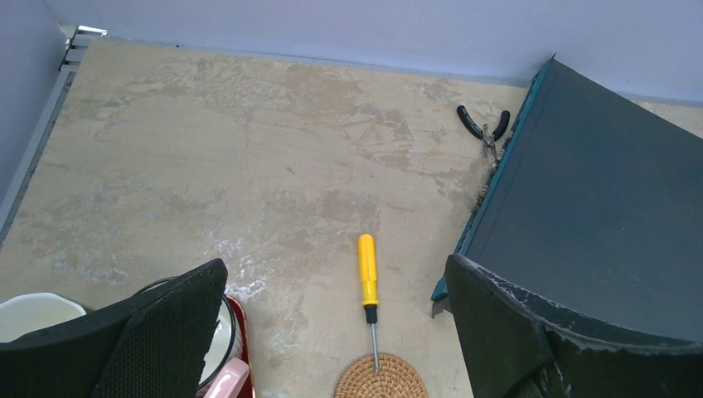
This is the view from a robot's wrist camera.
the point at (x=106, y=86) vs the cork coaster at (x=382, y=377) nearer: cork coaster at (x=382, y=377)
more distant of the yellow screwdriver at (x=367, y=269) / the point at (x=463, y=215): point at (x=463, y=215)
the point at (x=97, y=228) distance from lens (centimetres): 38
